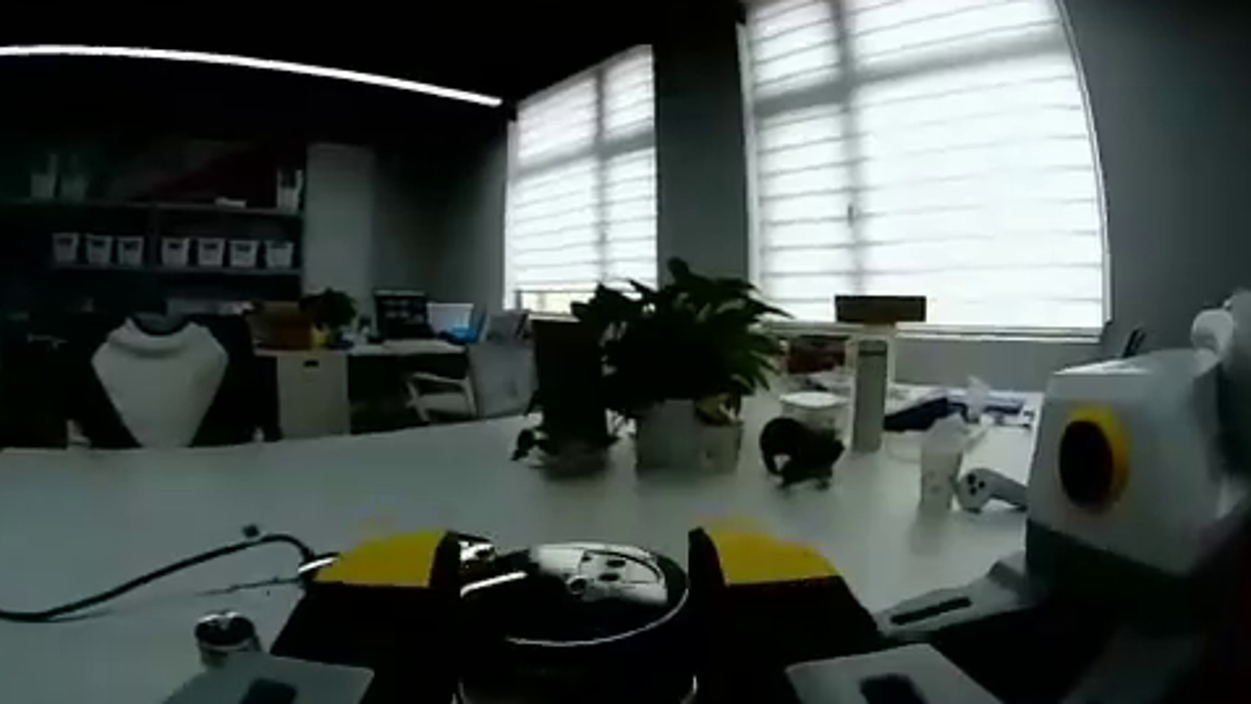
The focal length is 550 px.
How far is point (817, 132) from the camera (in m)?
2.357
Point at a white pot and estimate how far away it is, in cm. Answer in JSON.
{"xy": [676, 440], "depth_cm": 89.8}
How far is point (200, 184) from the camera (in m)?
4.074
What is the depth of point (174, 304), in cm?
377.9
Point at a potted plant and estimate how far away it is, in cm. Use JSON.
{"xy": [687, 346], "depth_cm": 91.1}
